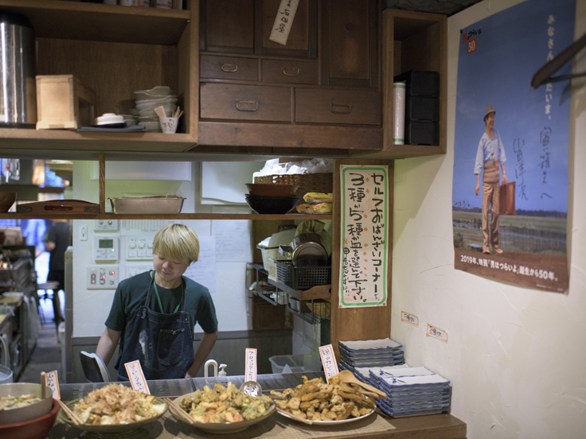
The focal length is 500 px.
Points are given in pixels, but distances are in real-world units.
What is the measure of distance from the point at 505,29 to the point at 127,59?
1524 mm

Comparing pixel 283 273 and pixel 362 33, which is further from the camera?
pixel 283 273

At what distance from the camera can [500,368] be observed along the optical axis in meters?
1.85

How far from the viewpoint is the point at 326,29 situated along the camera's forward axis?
207 cm

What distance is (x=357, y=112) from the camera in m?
2.12

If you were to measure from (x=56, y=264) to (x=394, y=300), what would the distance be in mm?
6429

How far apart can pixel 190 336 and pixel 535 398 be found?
77.4 inches

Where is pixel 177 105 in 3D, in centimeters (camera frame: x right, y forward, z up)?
(-49, 213, 49)

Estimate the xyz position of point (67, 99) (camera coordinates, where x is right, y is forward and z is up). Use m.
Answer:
(-0.80, 1.76, 0.42)

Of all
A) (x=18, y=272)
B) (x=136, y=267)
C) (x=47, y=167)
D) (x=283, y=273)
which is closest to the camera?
(x=283, y=273)

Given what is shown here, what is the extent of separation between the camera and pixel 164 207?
83.7 inches

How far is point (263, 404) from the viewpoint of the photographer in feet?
6.60

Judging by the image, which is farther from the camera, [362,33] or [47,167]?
[47,167]

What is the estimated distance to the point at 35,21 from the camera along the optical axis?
1861 millimetres

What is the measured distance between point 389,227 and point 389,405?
86cm

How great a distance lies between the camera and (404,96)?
7.14 ft

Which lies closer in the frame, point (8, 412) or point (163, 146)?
point (8, 412)

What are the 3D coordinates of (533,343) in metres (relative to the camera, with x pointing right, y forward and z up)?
(0.81, 1.71, -0.42)

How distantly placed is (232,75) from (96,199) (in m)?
2.34

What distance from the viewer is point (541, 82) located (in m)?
1.54

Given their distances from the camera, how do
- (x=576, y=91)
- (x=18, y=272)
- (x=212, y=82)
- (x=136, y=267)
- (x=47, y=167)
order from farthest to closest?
(x=47, y=167), (x=18, y=272), (x=136, y=267), (x=212, y=82), (x=576, y=91)

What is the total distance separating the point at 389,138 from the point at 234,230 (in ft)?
7.42

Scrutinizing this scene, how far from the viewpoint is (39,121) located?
69.1 inches
